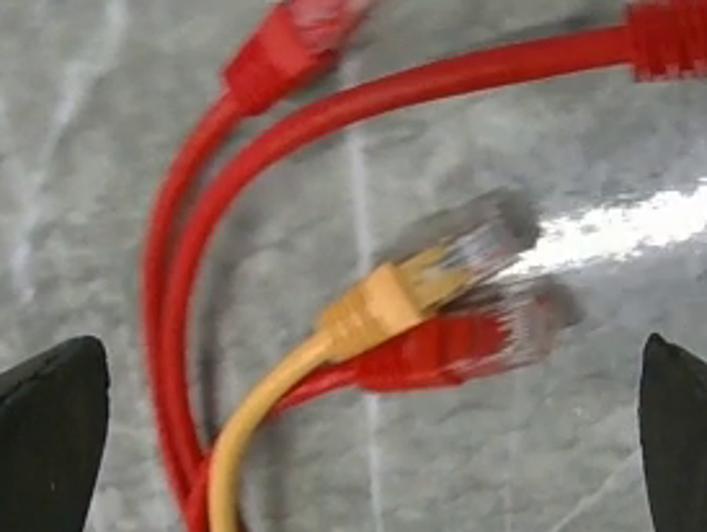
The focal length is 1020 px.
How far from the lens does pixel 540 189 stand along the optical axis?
7.17 inches

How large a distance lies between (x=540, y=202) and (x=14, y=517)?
0.106 meters

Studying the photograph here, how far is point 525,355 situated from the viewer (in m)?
0.189

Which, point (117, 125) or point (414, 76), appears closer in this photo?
point (414, 76)

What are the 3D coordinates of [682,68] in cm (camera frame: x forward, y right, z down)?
(14.6, 4.8, -2.9)

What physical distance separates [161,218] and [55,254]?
0.052 meters

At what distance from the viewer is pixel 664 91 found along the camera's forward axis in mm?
162

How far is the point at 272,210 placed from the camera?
0.220m

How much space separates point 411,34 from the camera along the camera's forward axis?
18.3 cm

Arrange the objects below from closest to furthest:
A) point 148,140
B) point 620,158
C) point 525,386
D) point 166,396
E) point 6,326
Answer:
point 620,158 < point 525,386 < point 148,140 < point 166,396 < point 6,326

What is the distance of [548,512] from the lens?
215 mm

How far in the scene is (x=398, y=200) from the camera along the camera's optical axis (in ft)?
0.657

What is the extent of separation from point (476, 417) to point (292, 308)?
48 millimetres

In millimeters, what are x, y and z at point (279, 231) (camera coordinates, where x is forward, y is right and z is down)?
(222, -16, -8)

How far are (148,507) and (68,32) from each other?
13.9 cm

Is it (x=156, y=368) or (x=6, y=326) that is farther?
(x=6, y=326)

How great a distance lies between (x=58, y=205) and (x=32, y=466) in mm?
147

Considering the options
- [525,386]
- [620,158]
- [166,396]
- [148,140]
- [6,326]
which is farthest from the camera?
[6,326]

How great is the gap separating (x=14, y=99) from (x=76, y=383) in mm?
135

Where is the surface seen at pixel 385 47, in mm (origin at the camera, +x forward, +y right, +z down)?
(187, 6, -40)

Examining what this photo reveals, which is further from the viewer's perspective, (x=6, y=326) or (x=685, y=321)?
(x=6, y=326)

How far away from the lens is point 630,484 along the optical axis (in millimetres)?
200

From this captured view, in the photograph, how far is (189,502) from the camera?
260 millimetres
